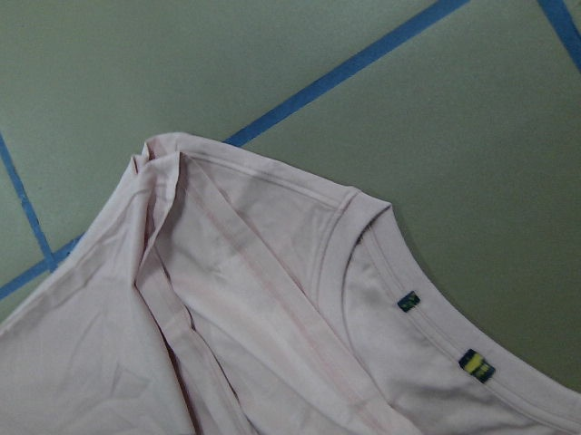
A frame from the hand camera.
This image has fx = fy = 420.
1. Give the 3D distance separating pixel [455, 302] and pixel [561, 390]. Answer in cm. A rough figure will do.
Somewhere around 7 centimetres.
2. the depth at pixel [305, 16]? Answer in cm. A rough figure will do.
Its depth is about 26 centimetres.
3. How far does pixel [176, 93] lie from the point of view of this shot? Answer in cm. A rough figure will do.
About 30 centimetres from the camera.
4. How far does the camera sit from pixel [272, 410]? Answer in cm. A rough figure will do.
28 centimetres or so.
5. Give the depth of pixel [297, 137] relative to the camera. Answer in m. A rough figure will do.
It's 0.27 metres away.
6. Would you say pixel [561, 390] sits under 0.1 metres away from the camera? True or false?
false
